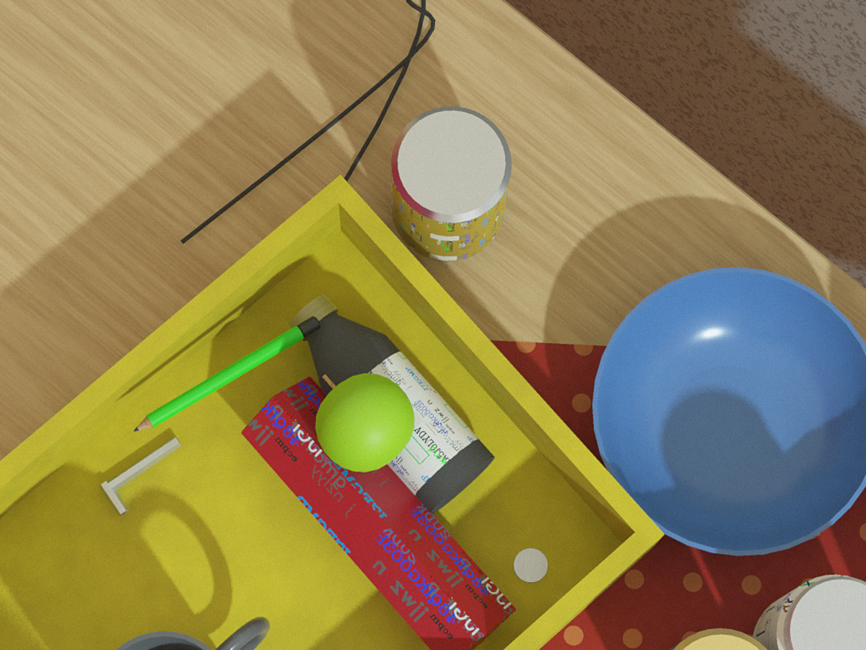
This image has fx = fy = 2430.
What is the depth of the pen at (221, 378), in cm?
151.5
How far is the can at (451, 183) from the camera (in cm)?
148.3
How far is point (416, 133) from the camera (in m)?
1.489
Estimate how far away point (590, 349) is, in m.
1.575
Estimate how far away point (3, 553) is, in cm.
153.9
